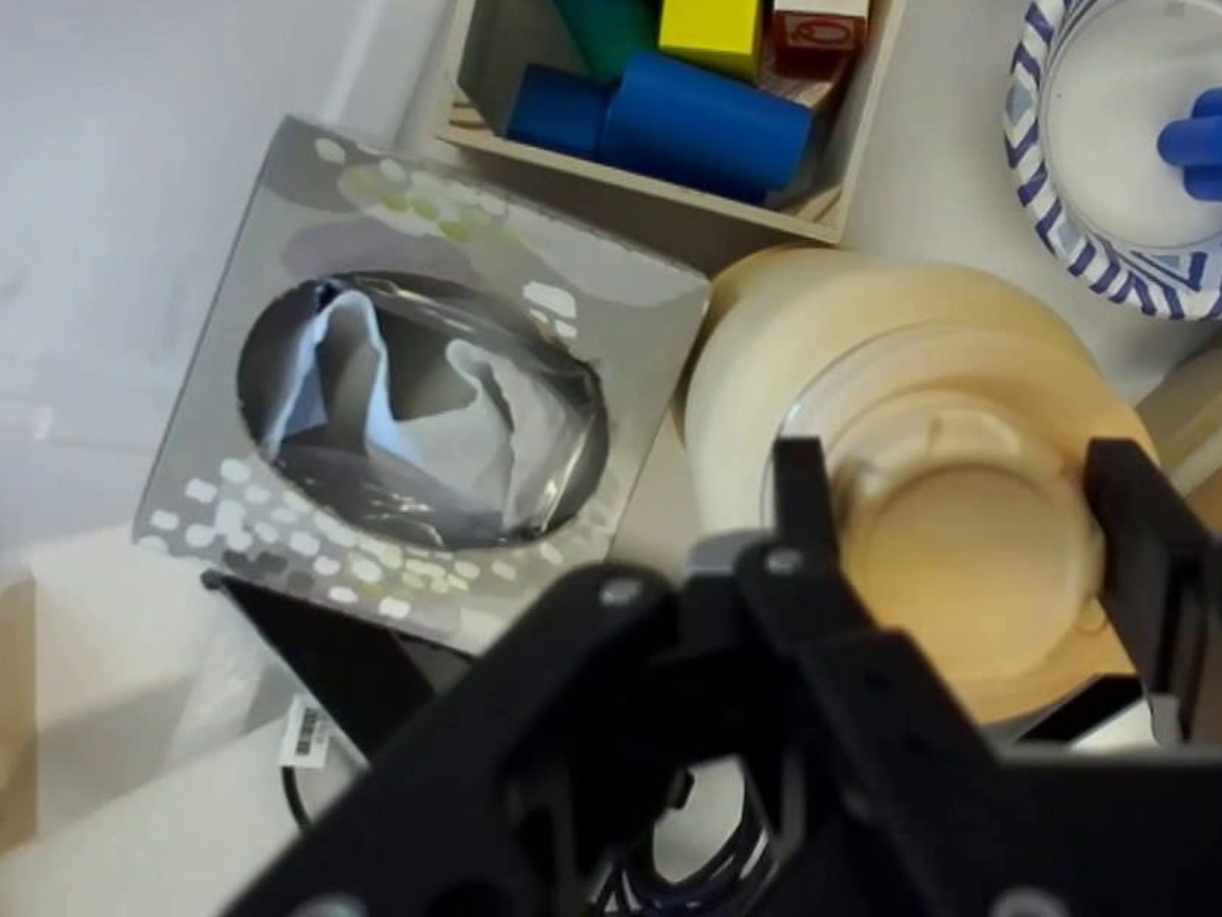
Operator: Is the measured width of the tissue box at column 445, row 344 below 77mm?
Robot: No.
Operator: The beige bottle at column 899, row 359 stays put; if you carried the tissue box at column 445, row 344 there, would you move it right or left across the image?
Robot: Right.
